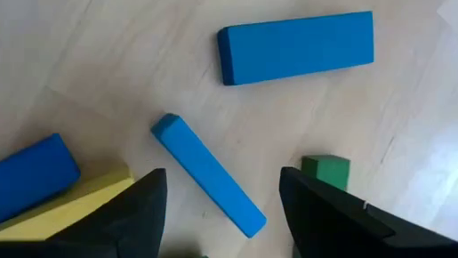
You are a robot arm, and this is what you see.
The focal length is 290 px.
From this photo, how wide is the narrow blue block @ [173, 133], in m? -> 0.015
Longest visible extent of the narrow blue block @ [173, 133], in m? -> 0.083
